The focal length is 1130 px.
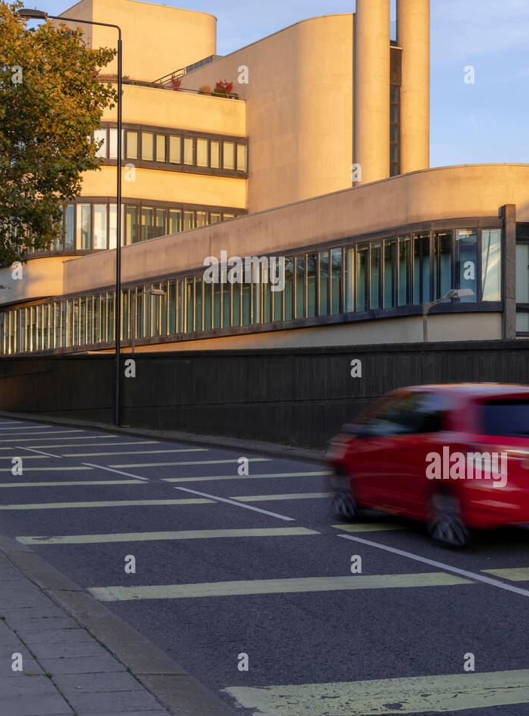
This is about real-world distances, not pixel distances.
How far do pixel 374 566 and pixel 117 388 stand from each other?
2420 centimetres

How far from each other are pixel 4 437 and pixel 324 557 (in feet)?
69.8

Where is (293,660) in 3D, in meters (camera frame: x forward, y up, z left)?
(7.07, -1.87, -0.18)

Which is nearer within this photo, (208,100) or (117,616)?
(117,616)

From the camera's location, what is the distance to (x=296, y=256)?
47.1 meters

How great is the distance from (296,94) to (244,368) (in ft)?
146

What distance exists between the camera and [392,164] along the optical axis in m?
68.8

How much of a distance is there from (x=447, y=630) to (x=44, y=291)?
62.4 m

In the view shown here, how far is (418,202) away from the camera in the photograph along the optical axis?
40.6 metres

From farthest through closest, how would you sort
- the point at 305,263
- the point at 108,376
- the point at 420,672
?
the point at 305,263
the point at 108,376
the point at 420,672

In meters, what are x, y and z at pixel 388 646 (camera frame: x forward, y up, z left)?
(7.44, -1.87, -0.80)

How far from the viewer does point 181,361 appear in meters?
31.4

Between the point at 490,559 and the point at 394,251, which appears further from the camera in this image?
the point at 394,251

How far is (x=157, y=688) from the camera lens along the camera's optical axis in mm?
6208

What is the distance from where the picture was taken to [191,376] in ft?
101

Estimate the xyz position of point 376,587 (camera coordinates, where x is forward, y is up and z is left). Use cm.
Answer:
(936, -188, -91)

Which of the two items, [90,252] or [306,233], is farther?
[90,252]

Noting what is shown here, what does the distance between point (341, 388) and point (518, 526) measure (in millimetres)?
11567

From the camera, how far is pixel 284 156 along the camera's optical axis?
6997 cm

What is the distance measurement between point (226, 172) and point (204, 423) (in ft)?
148

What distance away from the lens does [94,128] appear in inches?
1069

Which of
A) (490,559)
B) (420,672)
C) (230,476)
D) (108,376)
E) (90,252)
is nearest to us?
(420,672)

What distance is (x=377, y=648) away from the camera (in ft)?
24.2
